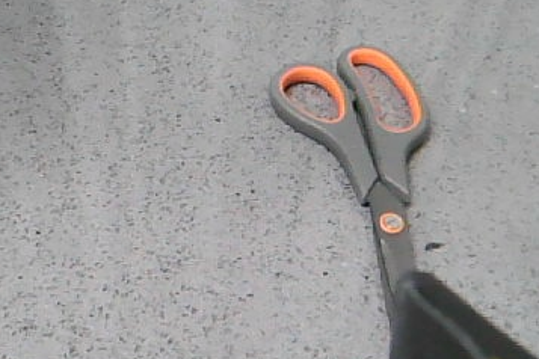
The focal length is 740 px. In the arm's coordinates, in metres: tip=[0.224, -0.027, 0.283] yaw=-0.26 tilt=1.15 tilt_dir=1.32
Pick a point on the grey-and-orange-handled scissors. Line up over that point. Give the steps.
Grey-and-orange-handled scissors: pixel (372, 150)
Spot straight below the gripper: below the picture
Offset right in the picture ≈ 0.082 m
Offset up in the picture ≈ 0.183 m
Picture right, in the arm's axes = (cos(yaw), sin(yaw)) = (cos(-0.26), sin(-0.26)) = (0.966, -0.257)
Picture up, in the arm's axes = (-sin(yaw), cos(yaw)) = (0.257, 0.966)
Move = offset right * picture right + offset up * picture up = 0.082 * (0.966, -0.257) + 0.183 * (0.257, 0.966) = (0.126, 0.156) m
Goal = tip + move = (0.224, -0.027) + (0.126, 0.156) = (0.350, 0.129) m
Length of the move = sqrt(0.126^2 + 0.156^2) = 0.201 m
Lined up to begin with (within 0.02 m)? 0.201 >= 0.02, so no
